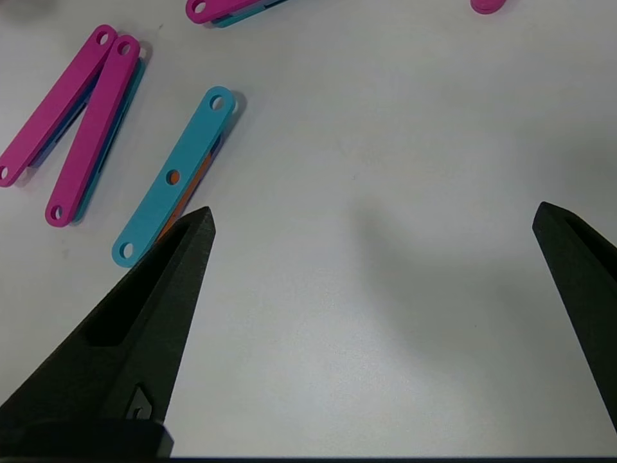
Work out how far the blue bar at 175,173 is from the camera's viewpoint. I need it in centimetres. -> Looks like 25.3 centimetres.
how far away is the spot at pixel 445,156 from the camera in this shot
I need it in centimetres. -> 21.0 centimetres, roughly.
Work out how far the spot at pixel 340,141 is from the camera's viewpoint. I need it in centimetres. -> Roughly 23.0 centimetres.
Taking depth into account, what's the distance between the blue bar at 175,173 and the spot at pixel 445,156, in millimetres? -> Close to 153 millimetres.
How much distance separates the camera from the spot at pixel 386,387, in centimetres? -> Close to 20.1 centimetres.
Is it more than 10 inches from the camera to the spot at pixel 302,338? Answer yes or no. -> No
